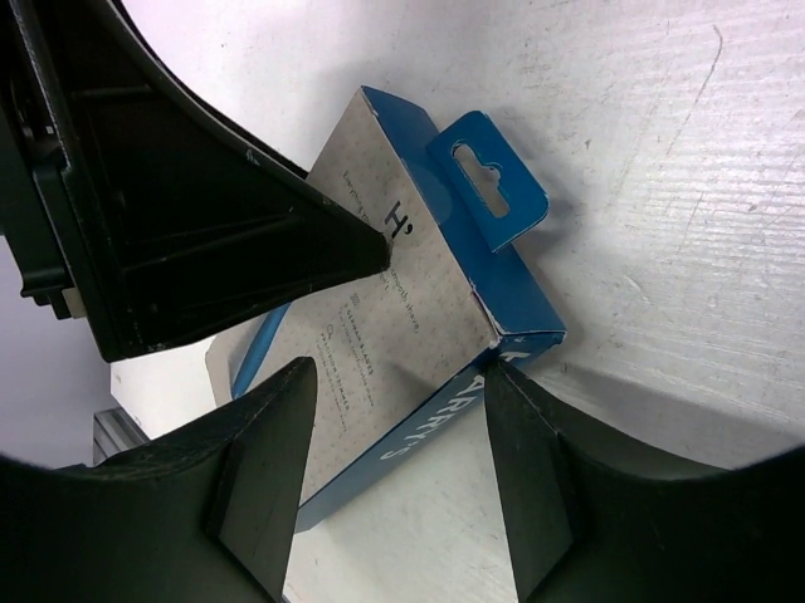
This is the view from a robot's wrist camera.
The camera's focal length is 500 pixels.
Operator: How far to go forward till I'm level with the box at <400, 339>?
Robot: 11 millimetres.
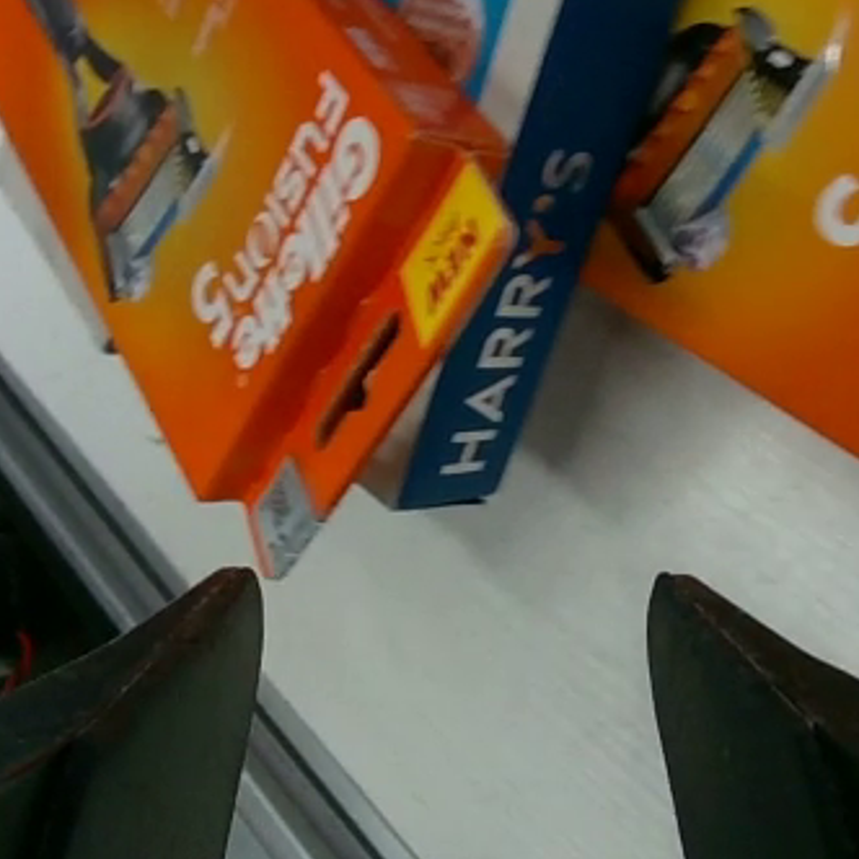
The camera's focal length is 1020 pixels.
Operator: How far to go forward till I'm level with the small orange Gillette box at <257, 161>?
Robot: 93 millimetres.
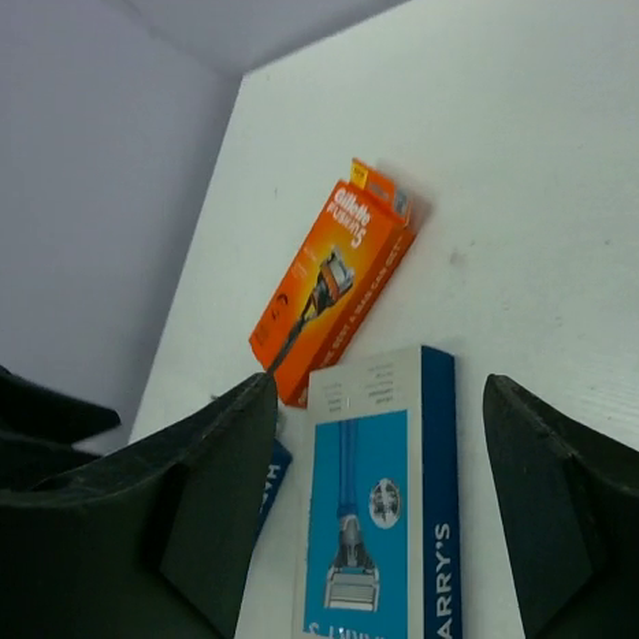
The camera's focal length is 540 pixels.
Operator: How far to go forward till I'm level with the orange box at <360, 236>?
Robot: 242 millimetres.
